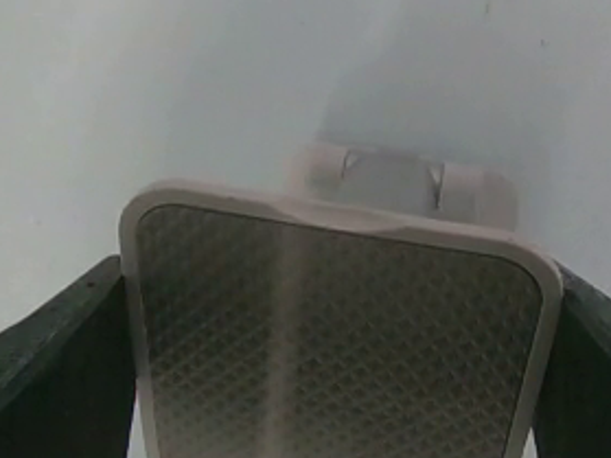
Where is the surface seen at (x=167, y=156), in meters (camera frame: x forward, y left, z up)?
(0.260, 0.041, 0.022)

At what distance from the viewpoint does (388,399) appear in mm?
137

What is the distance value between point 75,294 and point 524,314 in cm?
6.4

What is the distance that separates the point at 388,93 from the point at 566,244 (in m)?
0.069

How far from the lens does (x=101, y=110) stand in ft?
0.864

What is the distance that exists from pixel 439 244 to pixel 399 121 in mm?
143

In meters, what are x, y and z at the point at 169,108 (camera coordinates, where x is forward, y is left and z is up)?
(0.262, 0.041, 0.037)

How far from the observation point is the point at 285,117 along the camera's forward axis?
0.259m

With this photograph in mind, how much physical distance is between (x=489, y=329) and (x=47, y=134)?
7.05 inches

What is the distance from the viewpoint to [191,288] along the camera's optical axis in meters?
0.131

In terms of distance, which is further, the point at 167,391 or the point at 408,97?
the point at 408,97

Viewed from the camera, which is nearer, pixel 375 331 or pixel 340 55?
pixel 375 331

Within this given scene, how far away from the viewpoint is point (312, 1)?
0.264 meters

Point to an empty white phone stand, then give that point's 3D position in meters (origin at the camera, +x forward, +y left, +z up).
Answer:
(331,402), at (0.140, -0.004, -0.028)

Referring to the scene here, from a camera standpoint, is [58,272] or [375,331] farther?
[58,272]

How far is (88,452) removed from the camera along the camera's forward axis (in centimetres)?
11.2

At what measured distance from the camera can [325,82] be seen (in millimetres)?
260

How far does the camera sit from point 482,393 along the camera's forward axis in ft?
0.434
